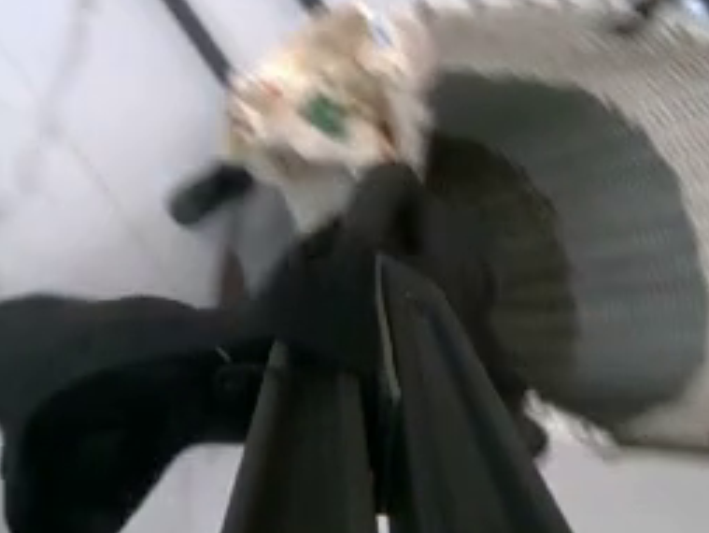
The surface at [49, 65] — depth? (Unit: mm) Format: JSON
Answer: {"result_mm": 892}
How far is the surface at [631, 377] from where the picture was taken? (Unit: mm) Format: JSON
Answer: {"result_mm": 915}
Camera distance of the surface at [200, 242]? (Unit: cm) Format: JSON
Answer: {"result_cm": 95.3}
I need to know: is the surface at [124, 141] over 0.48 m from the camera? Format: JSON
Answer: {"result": true}
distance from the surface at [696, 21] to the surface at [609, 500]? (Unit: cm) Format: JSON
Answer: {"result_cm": 73.4}
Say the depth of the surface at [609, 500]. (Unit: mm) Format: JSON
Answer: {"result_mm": 1218}
